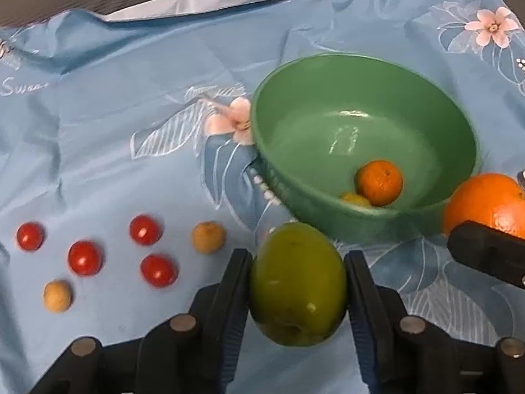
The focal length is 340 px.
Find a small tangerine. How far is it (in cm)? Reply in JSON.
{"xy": [378, 181], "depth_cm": 29.3}
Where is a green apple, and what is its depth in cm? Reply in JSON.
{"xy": [298, 283], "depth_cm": 9.5}
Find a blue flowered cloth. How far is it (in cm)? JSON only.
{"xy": [108, 123], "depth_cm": 34.8}
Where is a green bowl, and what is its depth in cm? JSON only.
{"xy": [301, 90], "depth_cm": 34.4}
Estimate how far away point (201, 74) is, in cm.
42.4
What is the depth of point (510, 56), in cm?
52.9
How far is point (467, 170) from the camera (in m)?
0.270
